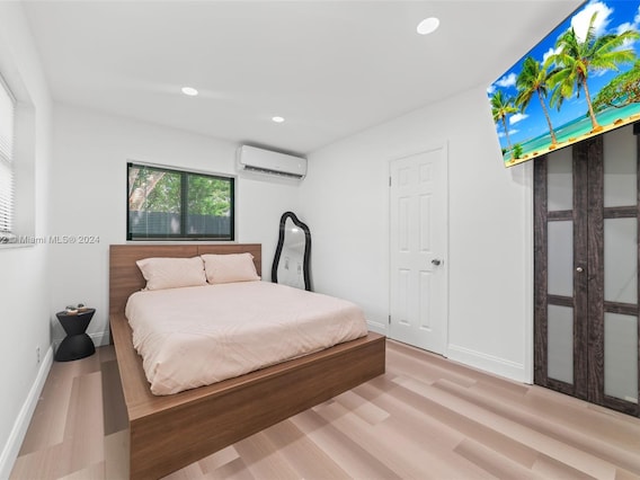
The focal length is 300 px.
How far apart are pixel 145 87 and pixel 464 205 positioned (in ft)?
10.1

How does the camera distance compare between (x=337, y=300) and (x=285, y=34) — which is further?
(x=337, y=300)

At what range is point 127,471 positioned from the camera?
1.42m

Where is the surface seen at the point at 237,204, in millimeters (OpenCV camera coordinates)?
(-1165, -499, 4165)

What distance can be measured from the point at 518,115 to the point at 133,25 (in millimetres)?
2644

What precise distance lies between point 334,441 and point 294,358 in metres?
0.54

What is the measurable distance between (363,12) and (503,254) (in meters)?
2.08

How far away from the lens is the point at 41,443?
161cm

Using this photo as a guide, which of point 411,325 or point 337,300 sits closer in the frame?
point 337,300

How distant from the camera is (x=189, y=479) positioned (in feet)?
4.58

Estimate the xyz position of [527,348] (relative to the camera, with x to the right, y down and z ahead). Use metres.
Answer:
(1.63, 0.86, 2.37)

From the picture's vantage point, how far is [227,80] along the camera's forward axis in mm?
2569

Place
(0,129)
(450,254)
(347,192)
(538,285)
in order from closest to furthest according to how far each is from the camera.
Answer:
(0,129) → (538,285) → (450,254) → (347,192)

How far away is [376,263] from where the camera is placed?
3.55 meters

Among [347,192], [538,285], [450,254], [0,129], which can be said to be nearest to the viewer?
[0,129]

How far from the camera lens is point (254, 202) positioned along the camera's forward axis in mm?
4305

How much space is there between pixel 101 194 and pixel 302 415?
3055mm

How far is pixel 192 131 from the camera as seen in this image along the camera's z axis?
3.73 metres

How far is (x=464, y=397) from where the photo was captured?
2164 mm

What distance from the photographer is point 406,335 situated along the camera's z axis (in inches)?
128

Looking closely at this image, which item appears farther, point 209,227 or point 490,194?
point 209,227

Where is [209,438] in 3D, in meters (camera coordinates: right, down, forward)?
(-0.58, 1.05, 1.56)

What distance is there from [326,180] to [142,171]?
2.33 metres
